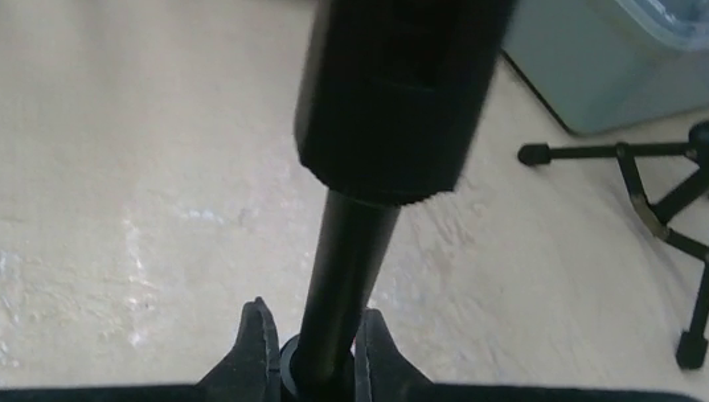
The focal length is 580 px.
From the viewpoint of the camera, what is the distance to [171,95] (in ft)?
1.207

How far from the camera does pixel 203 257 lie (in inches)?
12.25

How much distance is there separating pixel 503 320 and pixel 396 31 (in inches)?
11.85

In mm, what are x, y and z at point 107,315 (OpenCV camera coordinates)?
(-123, 57, 281)

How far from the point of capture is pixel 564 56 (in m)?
0.419

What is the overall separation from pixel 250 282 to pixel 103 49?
0.195m

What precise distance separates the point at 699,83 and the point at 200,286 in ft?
1.276

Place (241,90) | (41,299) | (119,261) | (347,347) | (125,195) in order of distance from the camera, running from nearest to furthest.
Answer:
1. (347,347)
2. (41,299)
3. (119,261)
4. (125,195)
5. (241,90)

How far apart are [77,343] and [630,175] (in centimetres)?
34.5

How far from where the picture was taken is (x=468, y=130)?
7.0 centimetres

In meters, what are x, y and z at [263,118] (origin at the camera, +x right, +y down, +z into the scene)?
(-0.060, -0.055, 0.378)

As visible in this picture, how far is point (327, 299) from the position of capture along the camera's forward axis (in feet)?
0.318

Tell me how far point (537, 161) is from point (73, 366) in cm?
31.6

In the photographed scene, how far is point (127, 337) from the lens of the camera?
27.7 centimetres

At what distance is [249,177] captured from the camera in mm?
348

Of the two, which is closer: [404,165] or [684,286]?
[404,165]

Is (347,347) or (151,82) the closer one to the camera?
(347,347)

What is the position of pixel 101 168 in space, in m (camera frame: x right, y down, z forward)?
(-0.147, -0.019, 0.325)

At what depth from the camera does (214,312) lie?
296mm

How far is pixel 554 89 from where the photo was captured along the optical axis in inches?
17.30

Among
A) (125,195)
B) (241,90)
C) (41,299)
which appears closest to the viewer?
(41,299)

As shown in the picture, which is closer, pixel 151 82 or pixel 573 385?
pixel 573 385
